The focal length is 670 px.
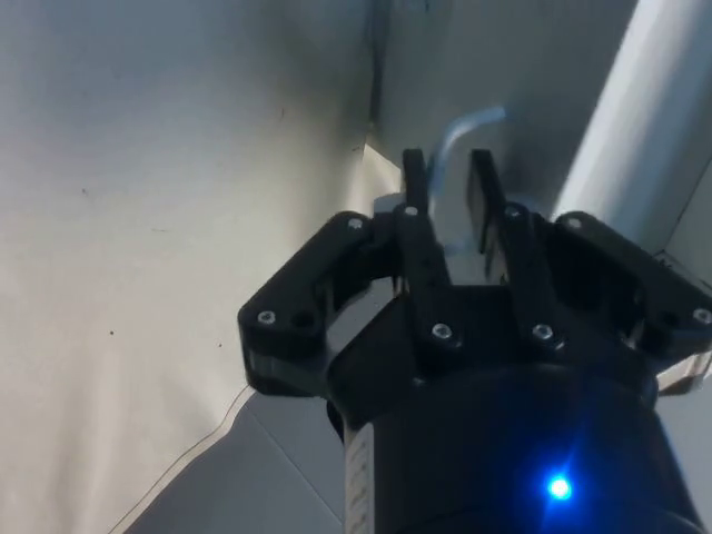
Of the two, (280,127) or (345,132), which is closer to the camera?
(280,127)

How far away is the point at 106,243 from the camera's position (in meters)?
0.508

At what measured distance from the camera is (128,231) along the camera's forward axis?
0.515 metres

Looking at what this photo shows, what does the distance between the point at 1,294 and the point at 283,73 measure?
0.257 metres

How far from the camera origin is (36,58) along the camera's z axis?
15.72 inches

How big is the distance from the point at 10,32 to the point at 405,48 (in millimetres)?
281

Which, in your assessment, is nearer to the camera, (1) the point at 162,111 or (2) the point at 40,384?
(1) the point at 162,111

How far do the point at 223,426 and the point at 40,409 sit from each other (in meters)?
0.223

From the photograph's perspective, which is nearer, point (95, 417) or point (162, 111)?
point (162, 111)

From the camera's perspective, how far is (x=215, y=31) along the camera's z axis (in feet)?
1.516

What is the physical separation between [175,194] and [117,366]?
0.172 metres

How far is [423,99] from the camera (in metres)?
0.521

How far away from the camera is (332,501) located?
132.1 centimetres

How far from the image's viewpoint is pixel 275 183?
0.581 metres

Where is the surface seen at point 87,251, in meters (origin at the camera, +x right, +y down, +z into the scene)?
(-0.200, -0.020, 0.502)

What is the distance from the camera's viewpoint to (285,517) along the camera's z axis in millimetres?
1339

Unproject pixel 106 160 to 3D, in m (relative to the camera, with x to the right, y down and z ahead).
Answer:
(-0.173, -0.081, 0.468)
